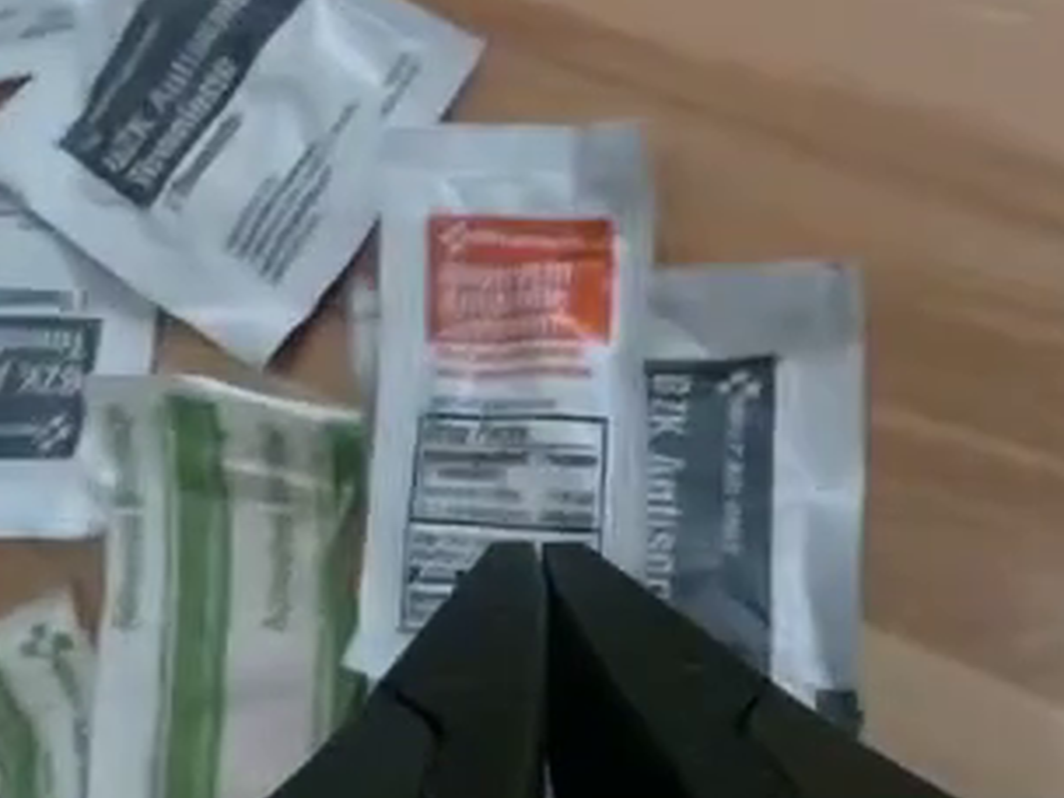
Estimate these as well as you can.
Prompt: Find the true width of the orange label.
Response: approx. 0.014 m

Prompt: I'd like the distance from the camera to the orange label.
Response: approx. 0.127 m

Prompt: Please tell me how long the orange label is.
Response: approx. 0.021 m

